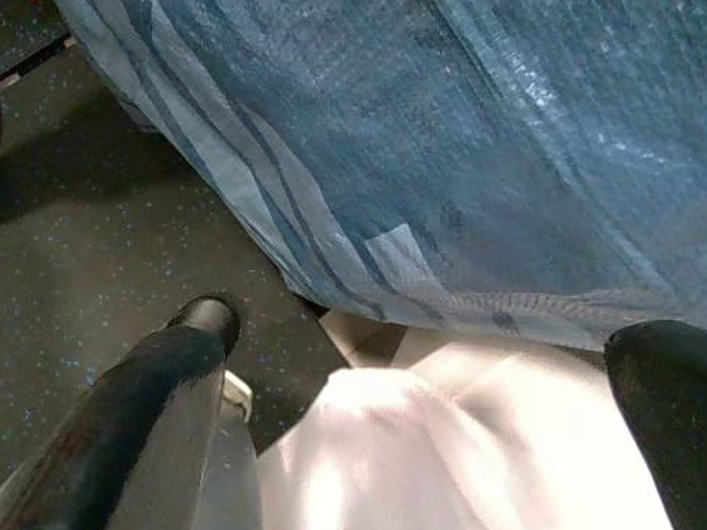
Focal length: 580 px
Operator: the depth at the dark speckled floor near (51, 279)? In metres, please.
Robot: Close to 0.592 metres.
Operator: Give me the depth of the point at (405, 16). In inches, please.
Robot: About 5.6 inches.
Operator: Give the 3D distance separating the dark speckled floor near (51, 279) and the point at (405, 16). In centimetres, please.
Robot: Roughly 56.1 centimetres in a straight line.
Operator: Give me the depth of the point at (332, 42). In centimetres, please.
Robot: Looks like 16.7 centimetres.
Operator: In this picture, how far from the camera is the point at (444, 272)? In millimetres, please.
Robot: 226 millimetres, roughly.
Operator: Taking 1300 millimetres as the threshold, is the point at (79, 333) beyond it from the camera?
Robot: No.
